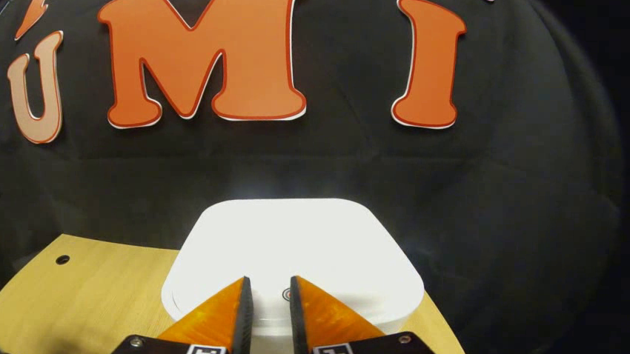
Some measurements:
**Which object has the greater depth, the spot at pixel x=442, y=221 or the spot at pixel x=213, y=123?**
the spot at pixel x=442, y=221

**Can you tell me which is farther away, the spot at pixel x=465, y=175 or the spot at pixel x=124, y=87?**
the spot at pixel x=465, y=175

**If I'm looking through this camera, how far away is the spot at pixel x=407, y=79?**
35.9 centimeters

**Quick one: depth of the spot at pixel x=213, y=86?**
30.8 centimeters

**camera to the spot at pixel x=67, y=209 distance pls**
37.7 centimeters

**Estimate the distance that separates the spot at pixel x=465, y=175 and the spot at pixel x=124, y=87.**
74.1 centimeters

